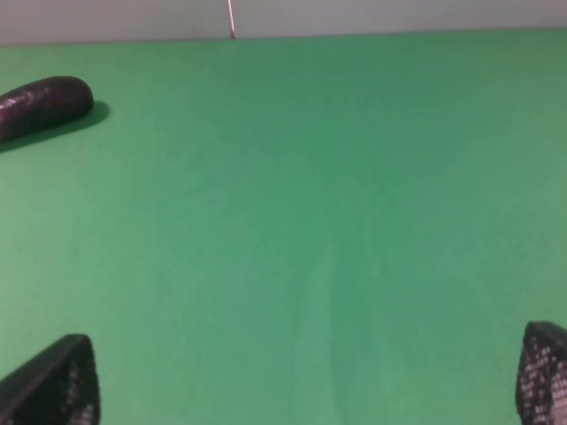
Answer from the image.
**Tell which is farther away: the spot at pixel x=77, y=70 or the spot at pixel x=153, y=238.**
The spot at pixel x=77, y=70

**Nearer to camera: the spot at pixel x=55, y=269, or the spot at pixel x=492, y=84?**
The spot at pixel x=55, y=269

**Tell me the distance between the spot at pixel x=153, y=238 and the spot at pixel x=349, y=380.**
20.1 centimeters

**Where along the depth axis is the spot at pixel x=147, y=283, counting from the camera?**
43.2 centimeters

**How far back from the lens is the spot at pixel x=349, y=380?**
37.3 centimeters

